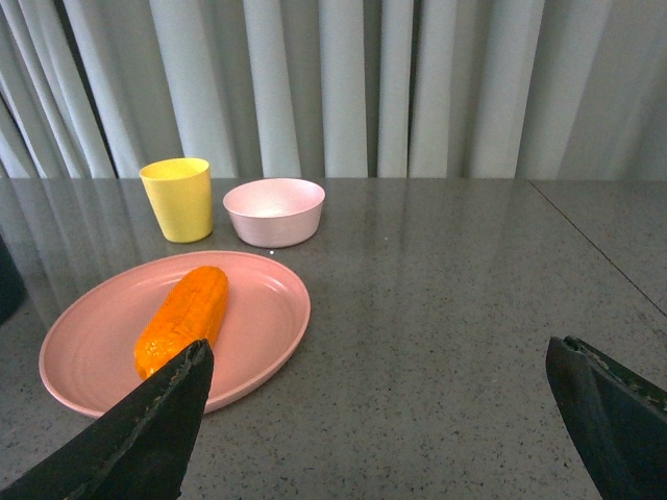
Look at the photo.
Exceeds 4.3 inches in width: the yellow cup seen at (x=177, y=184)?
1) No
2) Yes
1
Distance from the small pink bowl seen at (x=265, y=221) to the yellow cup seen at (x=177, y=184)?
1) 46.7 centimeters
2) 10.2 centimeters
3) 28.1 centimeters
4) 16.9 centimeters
2
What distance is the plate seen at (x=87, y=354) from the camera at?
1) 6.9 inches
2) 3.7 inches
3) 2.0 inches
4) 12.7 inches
4
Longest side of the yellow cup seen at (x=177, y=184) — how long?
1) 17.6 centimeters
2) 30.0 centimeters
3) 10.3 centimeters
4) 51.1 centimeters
3
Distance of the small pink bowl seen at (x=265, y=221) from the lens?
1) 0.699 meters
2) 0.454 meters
2
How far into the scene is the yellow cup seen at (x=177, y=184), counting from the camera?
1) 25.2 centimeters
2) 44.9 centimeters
2
